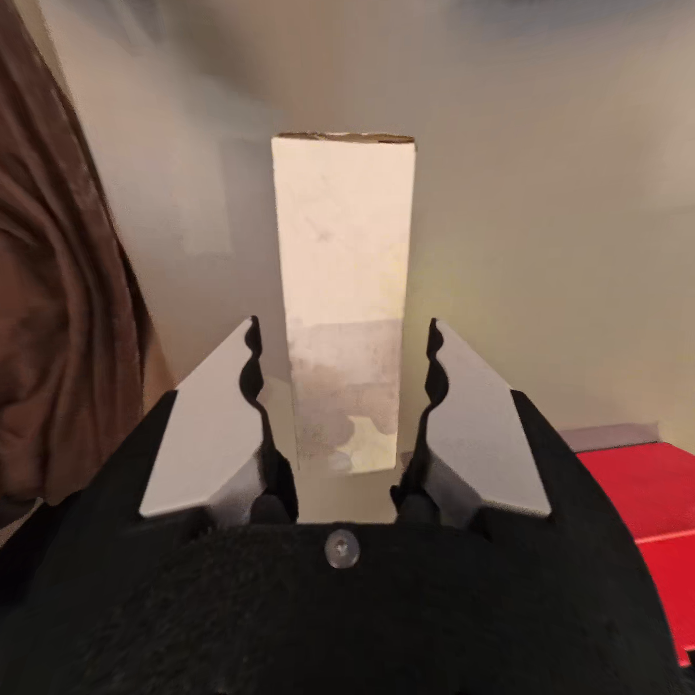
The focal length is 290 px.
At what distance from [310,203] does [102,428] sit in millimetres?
301

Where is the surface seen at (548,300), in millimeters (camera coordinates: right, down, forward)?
(173, -40, 250)

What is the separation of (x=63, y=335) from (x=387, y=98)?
0.31 metres

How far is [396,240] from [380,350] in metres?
0.05

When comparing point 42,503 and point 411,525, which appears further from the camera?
point 42,503

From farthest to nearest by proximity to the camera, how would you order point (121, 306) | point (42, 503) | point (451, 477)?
point (42, 503)
point (121, 306)
point (451, 477)

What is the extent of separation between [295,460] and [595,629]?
0.26 metres

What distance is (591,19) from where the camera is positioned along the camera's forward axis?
0.18 m

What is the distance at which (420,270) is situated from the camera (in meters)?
0.23

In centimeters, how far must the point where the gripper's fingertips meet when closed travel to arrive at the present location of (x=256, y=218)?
10.9

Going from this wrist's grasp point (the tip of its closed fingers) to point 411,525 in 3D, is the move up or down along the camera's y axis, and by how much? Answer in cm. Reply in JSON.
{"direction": "down", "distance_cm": 4.8}

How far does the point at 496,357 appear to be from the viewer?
26.4cm

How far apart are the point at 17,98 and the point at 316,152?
0.846 feet

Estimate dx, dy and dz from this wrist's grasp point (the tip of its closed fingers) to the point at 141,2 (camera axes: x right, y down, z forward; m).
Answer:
(-0.111, -0.173, 0.007)

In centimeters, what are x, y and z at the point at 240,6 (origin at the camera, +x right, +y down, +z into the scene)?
(-6.0, -19.2, 16.4)

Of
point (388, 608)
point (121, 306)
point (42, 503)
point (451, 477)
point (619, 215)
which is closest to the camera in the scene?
point (388, 608)

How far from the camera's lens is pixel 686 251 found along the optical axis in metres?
0.25

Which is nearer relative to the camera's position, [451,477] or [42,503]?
[451,477]

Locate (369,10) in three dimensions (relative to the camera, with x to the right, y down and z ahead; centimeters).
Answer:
(1.3, -19.8, 17.1)

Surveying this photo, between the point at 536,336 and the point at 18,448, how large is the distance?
45.1 centimetres

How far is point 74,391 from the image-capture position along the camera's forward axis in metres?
0.25

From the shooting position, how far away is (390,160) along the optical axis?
105mm

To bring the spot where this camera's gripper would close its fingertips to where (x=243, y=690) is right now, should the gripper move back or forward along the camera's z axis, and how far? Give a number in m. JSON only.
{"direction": "back", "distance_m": 0.116}

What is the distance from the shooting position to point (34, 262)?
8.94 inches

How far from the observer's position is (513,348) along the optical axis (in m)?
0.26

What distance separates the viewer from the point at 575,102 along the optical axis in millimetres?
200
